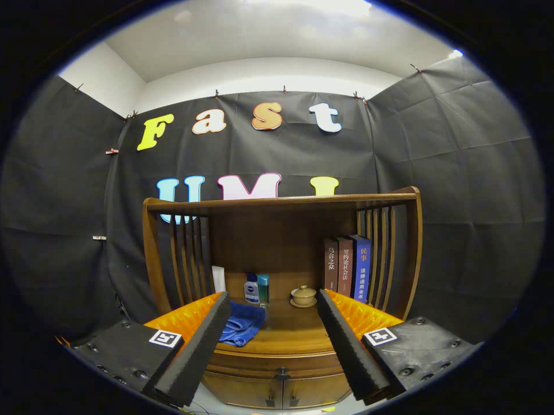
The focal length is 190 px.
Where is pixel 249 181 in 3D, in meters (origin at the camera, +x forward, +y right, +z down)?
(1.029, -0.154, -0.164)

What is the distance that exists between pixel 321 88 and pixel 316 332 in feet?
5.718

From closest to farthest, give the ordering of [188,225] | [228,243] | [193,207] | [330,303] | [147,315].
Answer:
[330,303]
[193,207]
[188,225]
[228,243]
[147,315]

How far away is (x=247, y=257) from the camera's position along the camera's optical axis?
649mm

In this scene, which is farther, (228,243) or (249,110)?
(249,110)

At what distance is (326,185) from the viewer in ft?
3.361

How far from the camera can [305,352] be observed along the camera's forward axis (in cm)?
28.5

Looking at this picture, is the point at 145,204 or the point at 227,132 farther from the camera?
the point at 227,132

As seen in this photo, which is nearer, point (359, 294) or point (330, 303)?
point (330, 303)

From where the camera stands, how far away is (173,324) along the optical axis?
7.5 centimetres

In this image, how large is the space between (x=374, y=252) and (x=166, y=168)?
120.4 centimetres

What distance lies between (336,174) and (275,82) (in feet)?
3.471

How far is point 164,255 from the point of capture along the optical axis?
0.926 meters

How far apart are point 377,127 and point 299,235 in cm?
109.3

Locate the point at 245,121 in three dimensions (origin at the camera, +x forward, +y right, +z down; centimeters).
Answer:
(111.1, -20.3, -65.3)

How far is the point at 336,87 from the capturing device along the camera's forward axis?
48.64 inches

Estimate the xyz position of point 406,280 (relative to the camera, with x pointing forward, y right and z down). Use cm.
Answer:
(29.5, 27.1, 17.1)

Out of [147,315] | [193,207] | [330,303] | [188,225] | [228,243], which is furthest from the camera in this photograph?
[147,315]

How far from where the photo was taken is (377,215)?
1.623ft

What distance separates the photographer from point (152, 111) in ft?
3.642

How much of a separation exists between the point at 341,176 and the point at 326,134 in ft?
1.105

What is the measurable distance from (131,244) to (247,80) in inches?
66.35

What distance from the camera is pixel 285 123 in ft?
3.653
